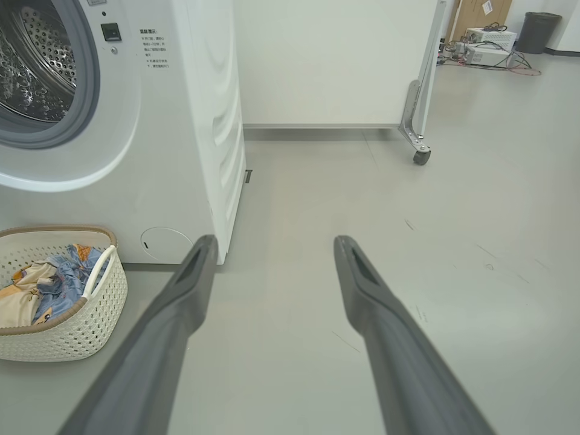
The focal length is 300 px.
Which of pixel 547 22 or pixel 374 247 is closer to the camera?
pixel 374 247

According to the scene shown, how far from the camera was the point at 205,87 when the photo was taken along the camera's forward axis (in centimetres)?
49.1

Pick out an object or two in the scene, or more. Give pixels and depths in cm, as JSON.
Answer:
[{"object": "basket", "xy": [28, 342], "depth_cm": 39.3}]

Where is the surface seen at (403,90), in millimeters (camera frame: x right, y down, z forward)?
(378, -427, 1073)

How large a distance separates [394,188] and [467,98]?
1048mm

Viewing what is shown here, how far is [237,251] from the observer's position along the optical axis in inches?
28.08

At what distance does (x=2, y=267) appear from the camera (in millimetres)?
520

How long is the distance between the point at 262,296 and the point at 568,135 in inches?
57.70

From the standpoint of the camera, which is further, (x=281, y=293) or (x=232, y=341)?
(x=281, y=293)

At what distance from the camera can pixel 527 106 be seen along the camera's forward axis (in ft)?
5.10

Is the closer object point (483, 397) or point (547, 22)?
point (483, 397)

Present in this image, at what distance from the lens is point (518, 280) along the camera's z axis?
664 millimetres

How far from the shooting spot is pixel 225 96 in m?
0.66

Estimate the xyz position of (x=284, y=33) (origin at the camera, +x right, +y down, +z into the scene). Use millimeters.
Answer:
(-21, -560, 946)

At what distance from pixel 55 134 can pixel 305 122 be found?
82.3 cm

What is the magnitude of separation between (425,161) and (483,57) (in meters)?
1.66

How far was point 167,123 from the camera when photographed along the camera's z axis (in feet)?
1.43

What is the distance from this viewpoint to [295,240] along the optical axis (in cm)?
75.3
